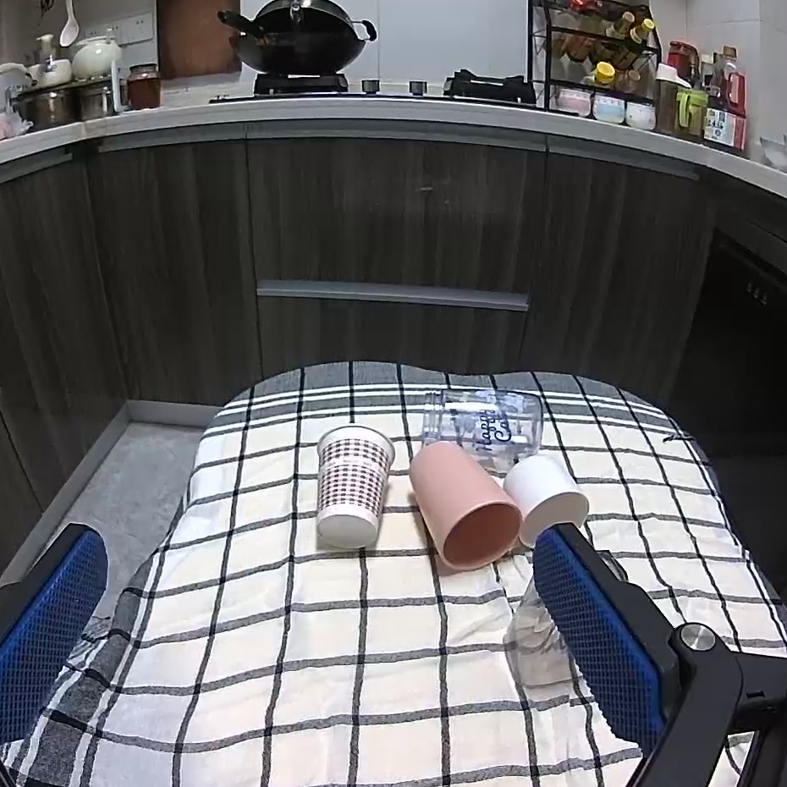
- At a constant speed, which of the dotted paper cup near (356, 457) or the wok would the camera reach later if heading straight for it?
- The wok.
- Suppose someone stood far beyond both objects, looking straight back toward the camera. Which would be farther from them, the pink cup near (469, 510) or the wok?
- The pink cup.
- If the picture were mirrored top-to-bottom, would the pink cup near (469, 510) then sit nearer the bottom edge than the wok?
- No.
